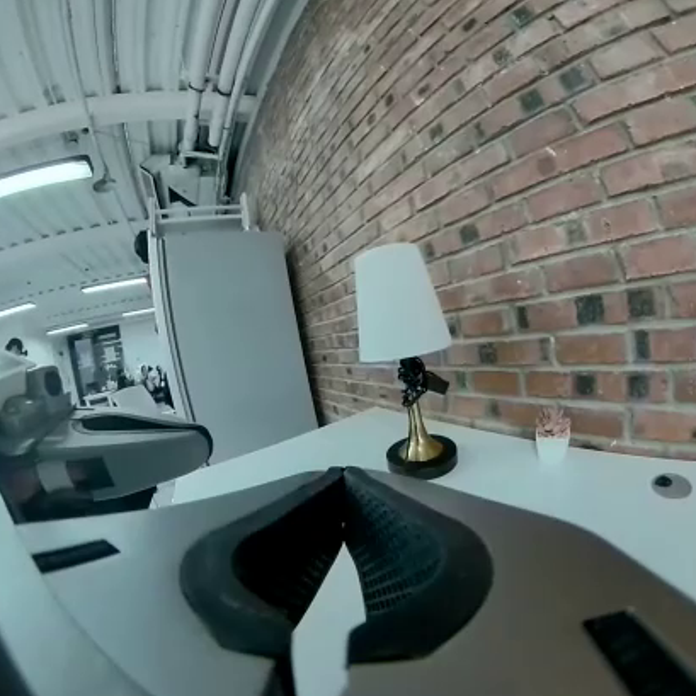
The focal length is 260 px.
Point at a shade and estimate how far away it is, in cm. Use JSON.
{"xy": [400, 320], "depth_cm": 36.7}
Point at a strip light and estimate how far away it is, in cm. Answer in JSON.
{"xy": [140, 281], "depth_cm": 311.1}
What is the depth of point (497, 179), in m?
0.372
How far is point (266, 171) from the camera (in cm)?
131.4
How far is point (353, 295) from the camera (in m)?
0.820
